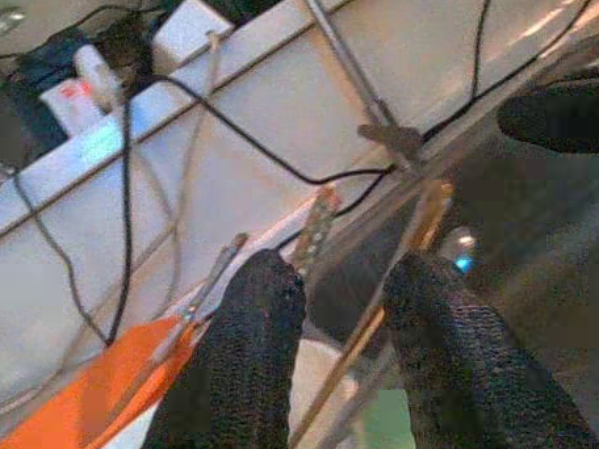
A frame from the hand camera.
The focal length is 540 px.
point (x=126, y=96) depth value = 21.0 inches
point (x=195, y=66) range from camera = 21.4 inches
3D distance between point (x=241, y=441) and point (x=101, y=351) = 20.0 inches
